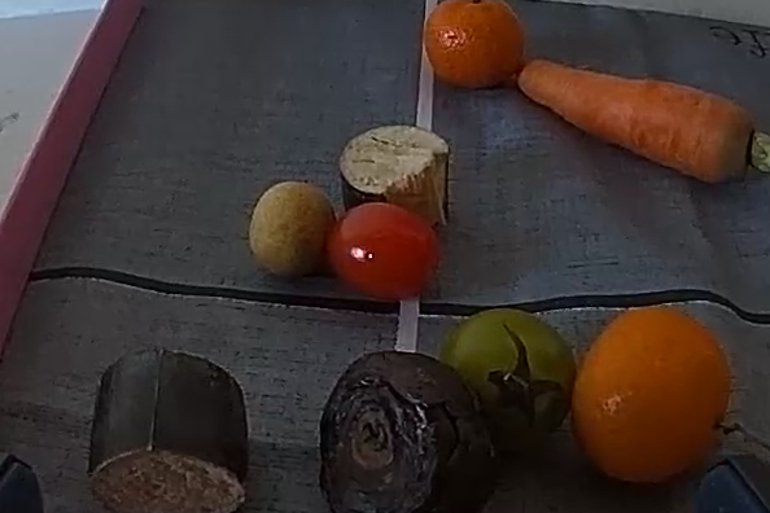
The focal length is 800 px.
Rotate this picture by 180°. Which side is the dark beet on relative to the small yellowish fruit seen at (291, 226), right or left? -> Left.
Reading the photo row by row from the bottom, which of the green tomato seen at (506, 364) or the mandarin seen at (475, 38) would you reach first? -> The green tomato.
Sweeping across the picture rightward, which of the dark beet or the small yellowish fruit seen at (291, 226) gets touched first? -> The small yellowish fruit.
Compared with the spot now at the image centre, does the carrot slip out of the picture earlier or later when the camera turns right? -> Later.
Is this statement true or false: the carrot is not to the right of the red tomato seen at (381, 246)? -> False.
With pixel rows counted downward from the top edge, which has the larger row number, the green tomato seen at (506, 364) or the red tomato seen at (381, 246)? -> The green tomato.
